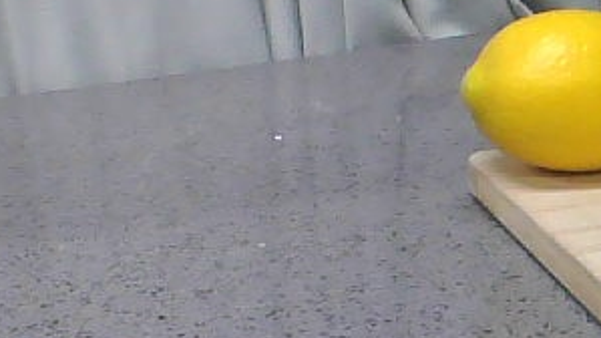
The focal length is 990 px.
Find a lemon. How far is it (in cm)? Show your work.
Position in the image: (573, 87)
Endpoints: (577, 11), (577, 170)
Span in the image = 170 - 11 = 159 px
Physical span: about 6.2 cm
Distance = focal length * physical span / span in the image = 990 * 6.2 / 159 = 38.6 cm
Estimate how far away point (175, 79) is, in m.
0.745
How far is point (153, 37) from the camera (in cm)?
75.6
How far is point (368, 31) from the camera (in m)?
0.756
